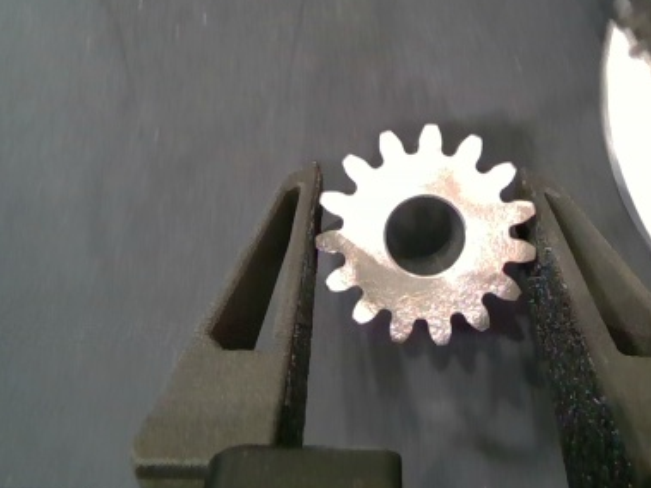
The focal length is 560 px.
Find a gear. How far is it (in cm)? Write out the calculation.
Position in the image: (426, 282)
Endpoints: (420, 318), (435, 127)
Apparent size = sqrt((435 - 420)^2 + (318 - 127)^2) = 192 px
True size ≈ 4.0 cm
Distance from the camera = focal length * true size / apparent size = 560 * 4.0 / 192 = 11.7 cm
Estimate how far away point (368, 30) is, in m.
0.15
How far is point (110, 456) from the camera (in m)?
0.16
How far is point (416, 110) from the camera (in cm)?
15.1
